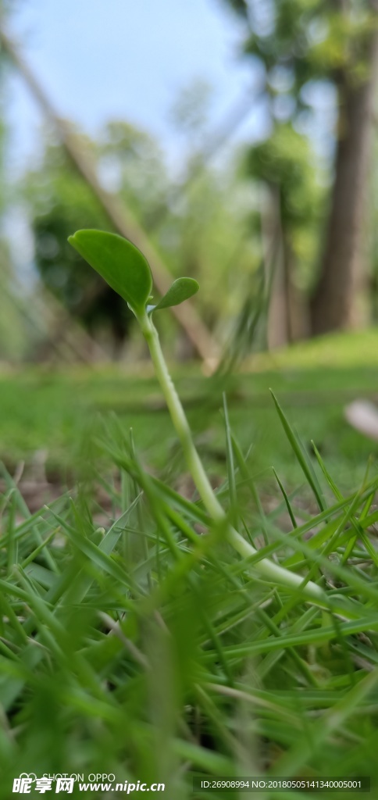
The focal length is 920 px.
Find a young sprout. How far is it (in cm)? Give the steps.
Position in the image: (139, 297)
Edges: (104, 233), (321, 604)
Span in the image = sqrt((321 - 104)**2 + (604 - 233)**2) = 430 px
Physical span ~ 7.9 cm
Distance = focal length * physical span / span in the image = 920 * 7.9 / 430 = 16.9 cm
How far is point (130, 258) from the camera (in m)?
0.164
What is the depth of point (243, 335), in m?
0.154
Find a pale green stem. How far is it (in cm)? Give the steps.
Position in the image: (202, 476)
Edges: (137, 318), (319, 603)
Span in the image = sqrt((319 - 137)**2 + (603 - 318)**2) = 338 px
Physical span ~ 6.3 cm
Distance = focal length * physical span / span in the image = 920 * 6.3 / 338 = 17.1 cm
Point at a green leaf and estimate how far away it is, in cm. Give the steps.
Position in the image: (116, 264)
Edges: (76, 230), (148, 296)
Span in the image = sqrt((148 - 76)**2 + (296 - 230)**2) = 98 px
Physical span ~ 1.7 cm
Distance = focal length * physical span / span in the image = 920 * 1.7 / 98 = 16.0 cm
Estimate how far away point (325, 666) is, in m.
0.165
